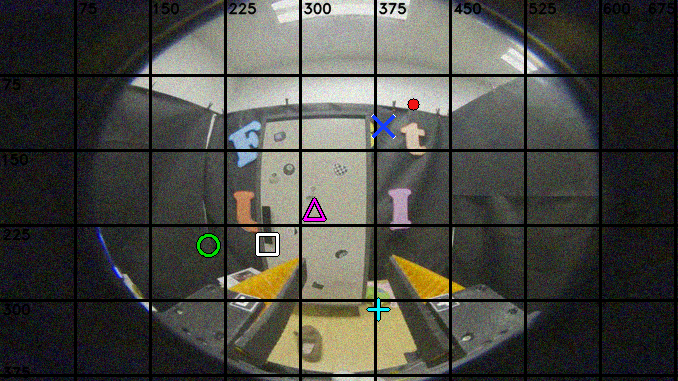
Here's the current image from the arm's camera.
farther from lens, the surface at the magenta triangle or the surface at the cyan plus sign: surface at the cyan plus sign
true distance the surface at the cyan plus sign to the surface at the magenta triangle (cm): 67
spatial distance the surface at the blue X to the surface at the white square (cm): 118
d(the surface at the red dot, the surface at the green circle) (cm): 224
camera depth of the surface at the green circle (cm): 98
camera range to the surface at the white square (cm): 53
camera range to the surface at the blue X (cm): 120
